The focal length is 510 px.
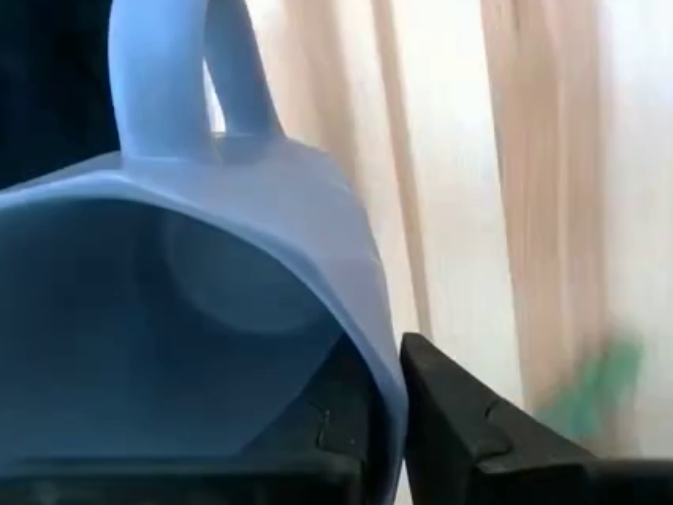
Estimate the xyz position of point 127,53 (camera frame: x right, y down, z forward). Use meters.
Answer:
(-0.032, -0.030, 0.079)

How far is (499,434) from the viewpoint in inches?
2.51

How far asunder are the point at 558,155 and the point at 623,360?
8.8cm

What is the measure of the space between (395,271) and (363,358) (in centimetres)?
16.5

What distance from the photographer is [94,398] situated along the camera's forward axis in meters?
0.115

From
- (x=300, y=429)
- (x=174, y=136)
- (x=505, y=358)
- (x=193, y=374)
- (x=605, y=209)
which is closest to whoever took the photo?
(x=300, y=429)

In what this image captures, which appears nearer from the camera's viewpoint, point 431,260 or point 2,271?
point 2,271

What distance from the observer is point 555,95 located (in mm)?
199

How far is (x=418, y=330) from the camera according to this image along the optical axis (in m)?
0.253

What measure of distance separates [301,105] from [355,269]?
17.6 cm

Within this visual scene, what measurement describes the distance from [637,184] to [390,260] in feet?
0.355

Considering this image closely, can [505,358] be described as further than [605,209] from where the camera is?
Yes

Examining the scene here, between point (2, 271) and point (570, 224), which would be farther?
point (570, 224)

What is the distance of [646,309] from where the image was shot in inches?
7.96

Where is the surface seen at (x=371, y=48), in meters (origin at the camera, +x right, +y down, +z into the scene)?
(0.015, -0.089, 0.228)

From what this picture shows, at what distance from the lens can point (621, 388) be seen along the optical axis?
0.699 feet

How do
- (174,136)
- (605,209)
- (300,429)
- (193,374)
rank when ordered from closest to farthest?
(300,429)
(174,136)
(193,374)
(605,209)

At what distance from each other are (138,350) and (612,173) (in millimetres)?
177

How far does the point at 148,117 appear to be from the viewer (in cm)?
8.2

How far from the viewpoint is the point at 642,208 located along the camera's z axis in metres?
0.194

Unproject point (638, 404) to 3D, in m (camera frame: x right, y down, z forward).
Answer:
(0.126, 0.063, 0.212)

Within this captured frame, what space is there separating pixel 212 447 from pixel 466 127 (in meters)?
0.162

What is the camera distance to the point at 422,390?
3.25 inches
